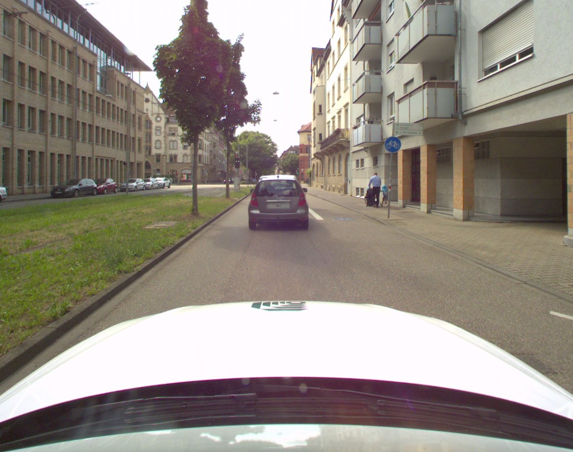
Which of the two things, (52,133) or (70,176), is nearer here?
(52,133)

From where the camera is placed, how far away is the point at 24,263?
557 cm

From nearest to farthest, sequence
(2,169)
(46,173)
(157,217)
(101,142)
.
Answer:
(157,217), (2,169), (46,173), (101,142)

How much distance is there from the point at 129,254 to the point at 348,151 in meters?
24.0

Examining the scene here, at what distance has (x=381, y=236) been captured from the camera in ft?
29.5

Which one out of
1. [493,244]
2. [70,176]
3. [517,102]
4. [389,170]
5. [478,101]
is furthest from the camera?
[70,176]

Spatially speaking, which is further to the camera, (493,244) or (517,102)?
(517,102)

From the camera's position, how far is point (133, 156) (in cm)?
4537

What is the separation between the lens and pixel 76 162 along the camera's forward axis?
32.4m

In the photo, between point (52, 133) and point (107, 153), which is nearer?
point (52, 133)

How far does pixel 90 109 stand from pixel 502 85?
3811 cm

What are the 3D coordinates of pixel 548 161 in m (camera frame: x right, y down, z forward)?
(8.84, -2.20, 11.36)

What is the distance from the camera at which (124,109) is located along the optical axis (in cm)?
4185

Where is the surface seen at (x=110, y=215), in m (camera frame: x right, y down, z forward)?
(-6.76, -0.44, 12.59)

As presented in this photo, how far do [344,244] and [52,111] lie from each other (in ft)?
104

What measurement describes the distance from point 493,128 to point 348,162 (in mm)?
19257

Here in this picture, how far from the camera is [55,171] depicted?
29019 mm

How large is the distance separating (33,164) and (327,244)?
29.3m

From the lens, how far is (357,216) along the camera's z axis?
13446 mm

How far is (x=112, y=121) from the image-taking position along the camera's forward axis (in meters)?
38.4

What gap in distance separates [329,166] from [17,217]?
3053 centimetres

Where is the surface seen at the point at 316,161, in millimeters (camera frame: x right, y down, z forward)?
(4328, -9292, 47139)

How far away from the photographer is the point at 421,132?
1405cm
